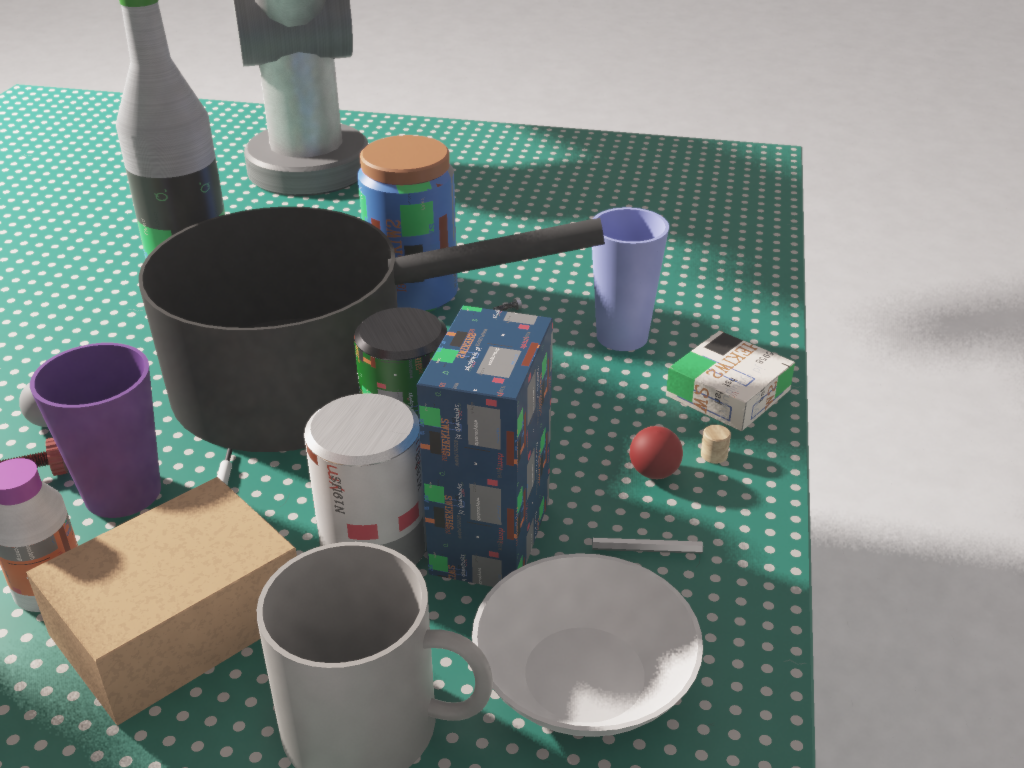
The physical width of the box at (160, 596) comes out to 14 centimeters.
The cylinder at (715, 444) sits 82 centimeters from the camera.
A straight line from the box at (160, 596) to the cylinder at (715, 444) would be 41 centimeters long.
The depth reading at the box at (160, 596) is 64 centimeters.
